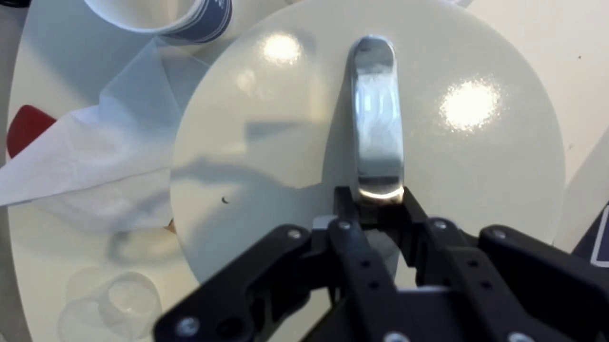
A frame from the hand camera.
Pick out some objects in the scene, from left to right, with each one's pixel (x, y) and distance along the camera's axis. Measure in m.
red plastic object: [29, 122], 0.344 m
white paper napkin: [104, 166], 0.333 m
clear plastic cup: [126, 308], 0.377 m

